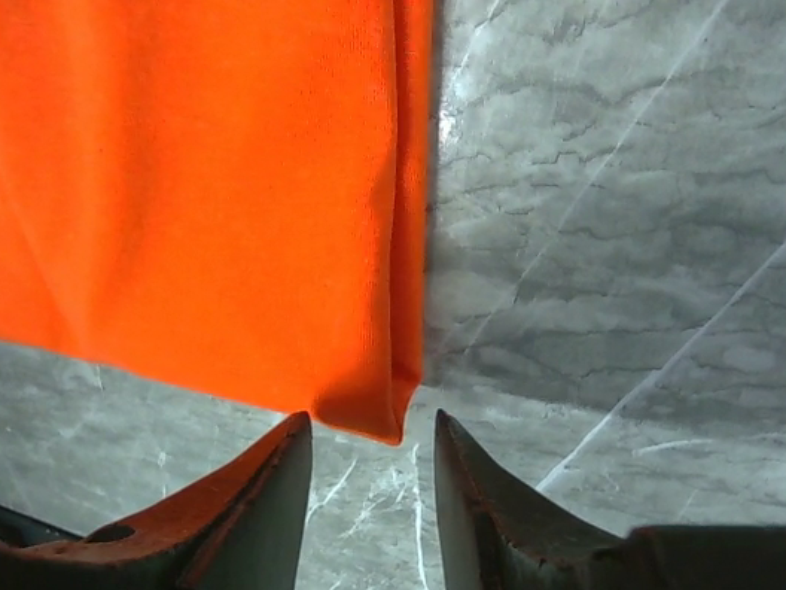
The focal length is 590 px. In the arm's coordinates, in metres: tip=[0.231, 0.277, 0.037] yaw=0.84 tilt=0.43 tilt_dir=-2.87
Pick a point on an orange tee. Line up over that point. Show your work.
Orange tee: pixel (173, 192)
Going straight down, the gripper lands at: (386, 401)
Offset right in the image: about -0.058 m
Offset up in the image: about 0.049 m
Image right, in the arm's axes = (cos(yaw), sin(yaw)) = (cos(0.84), sin(0.84)) = (0.667, 0.745)
Image up, in the arm's axes = (-sin(yaw), cos(yaw)) = (-0.745, 0.667)
Move = offset right * image right + offset up * image up = -0.058 * (0.667, 0.745) + 0.049 * (-0.745, 0.667) = (-0.075, -0.011) m
New position = tip + move = (0.231, 0.277) + (-0.075, -0.011) = (0.156, 0.266) m
Length of the move = sqrt((-0.075)^2 + (-0.011)^2) = 0.076 m
Lined up already (within 0.02 m)? 0.076 >= 0.02, so no
